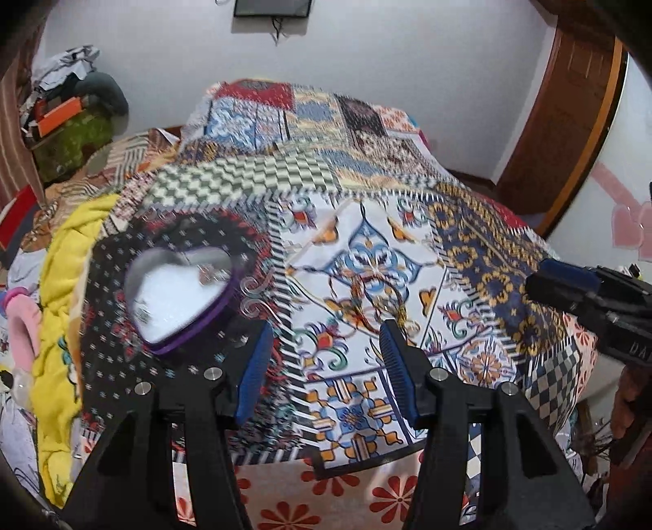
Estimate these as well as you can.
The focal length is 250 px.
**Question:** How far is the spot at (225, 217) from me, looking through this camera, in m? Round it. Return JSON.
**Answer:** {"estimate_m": 0.26}

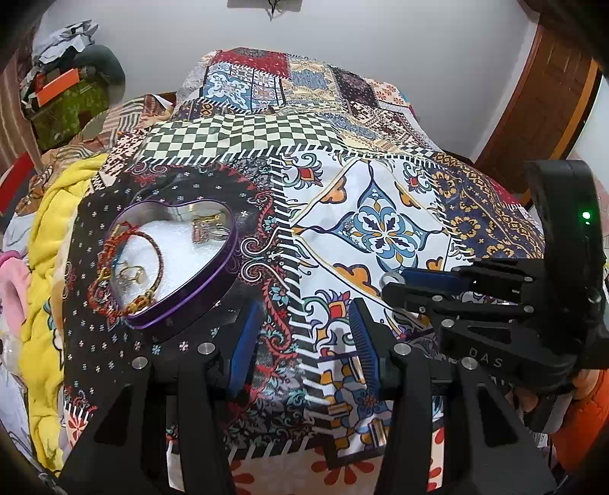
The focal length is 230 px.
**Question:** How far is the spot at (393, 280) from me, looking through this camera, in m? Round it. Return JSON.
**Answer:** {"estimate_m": 0.17}

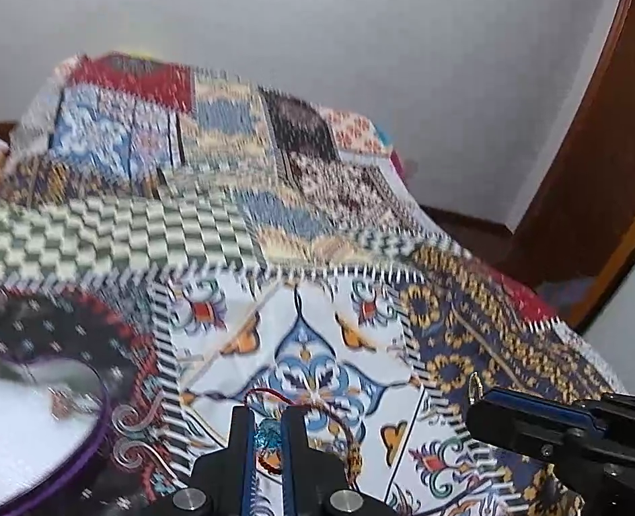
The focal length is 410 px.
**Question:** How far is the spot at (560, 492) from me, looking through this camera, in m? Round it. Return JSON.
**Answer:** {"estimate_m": 0.20}

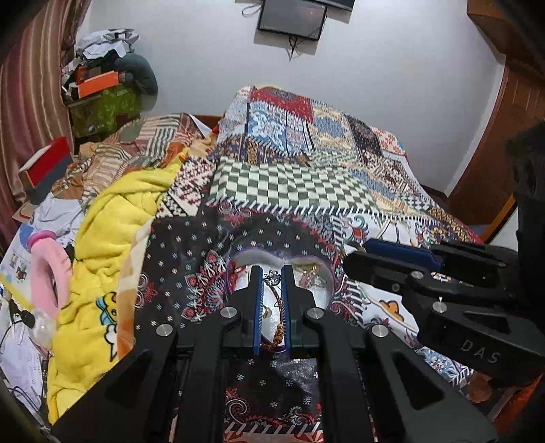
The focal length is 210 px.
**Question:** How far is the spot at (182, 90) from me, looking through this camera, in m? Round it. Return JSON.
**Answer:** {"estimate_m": 1.22}

